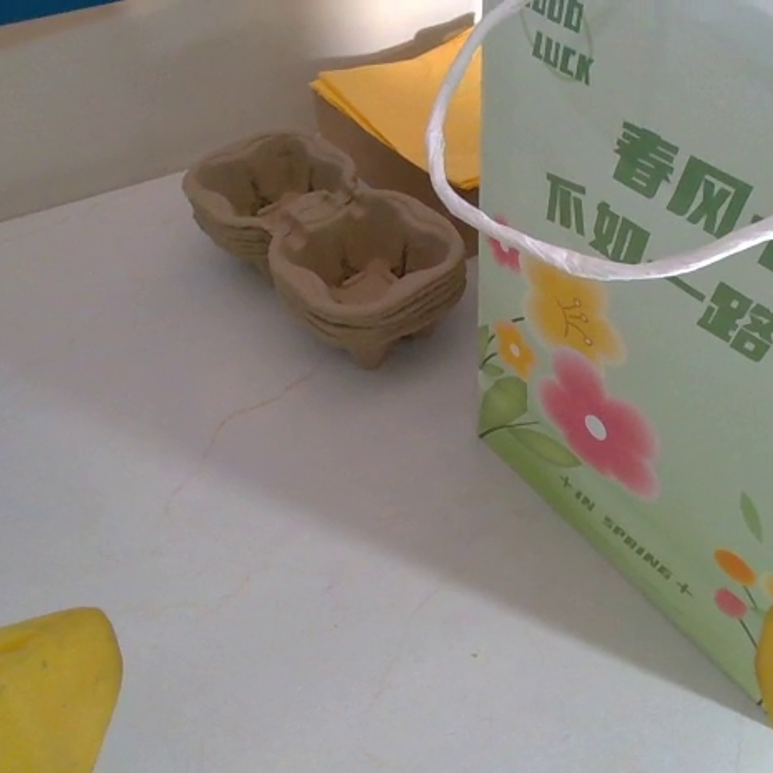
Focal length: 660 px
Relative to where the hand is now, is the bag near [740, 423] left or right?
Pretty sure it's right.
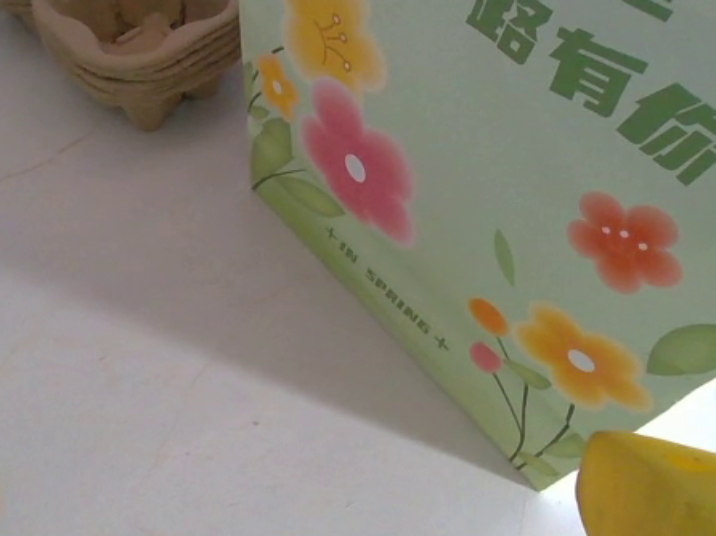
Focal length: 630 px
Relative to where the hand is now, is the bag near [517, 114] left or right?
Pretty sure it's right.
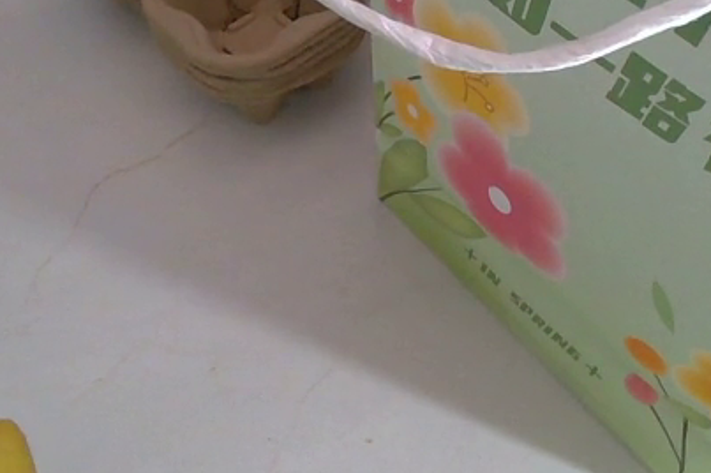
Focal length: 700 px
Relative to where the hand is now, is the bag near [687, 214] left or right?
Pretty sure it's right.
